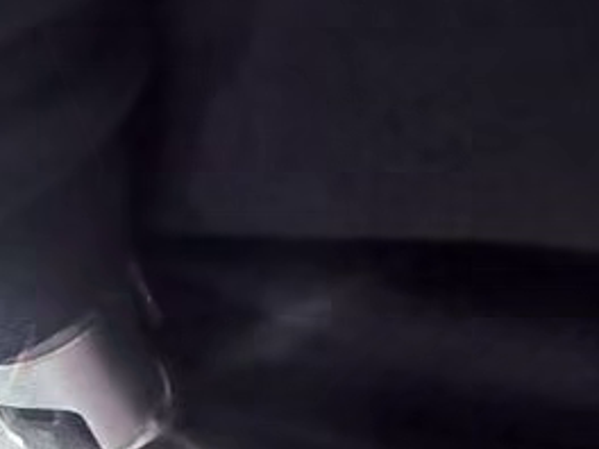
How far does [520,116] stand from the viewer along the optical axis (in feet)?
0.227

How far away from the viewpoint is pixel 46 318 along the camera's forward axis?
2.77 inches

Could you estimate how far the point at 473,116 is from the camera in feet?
0.229

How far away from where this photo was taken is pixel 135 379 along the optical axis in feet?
0.272

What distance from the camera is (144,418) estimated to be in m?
0.086

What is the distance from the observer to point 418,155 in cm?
7.1

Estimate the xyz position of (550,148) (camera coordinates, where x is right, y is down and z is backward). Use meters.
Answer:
(0.022, -0.006, -0.068)

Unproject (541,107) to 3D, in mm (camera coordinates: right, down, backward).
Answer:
(21, -10, -69)

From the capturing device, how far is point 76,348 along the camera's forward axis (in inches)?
2.97

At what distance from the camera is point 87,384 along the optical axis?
3.12 inches

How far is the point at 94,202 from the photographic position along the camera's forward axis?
0.070 m
